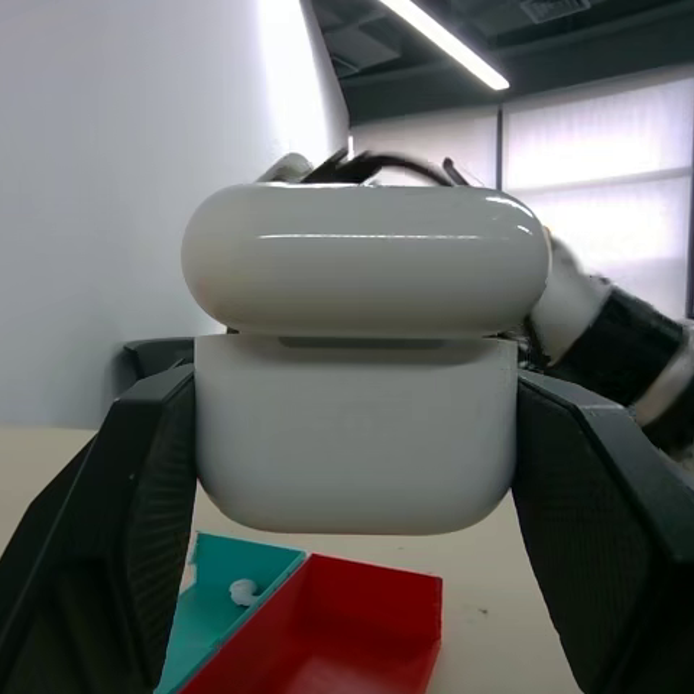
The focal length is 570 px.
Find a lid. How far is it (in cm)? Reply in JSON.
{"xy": [363, 260], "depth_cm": 7.5}
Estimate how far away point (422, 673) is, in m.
0.290
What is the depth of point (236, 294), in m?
0.078
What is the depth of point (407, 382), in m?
0.085
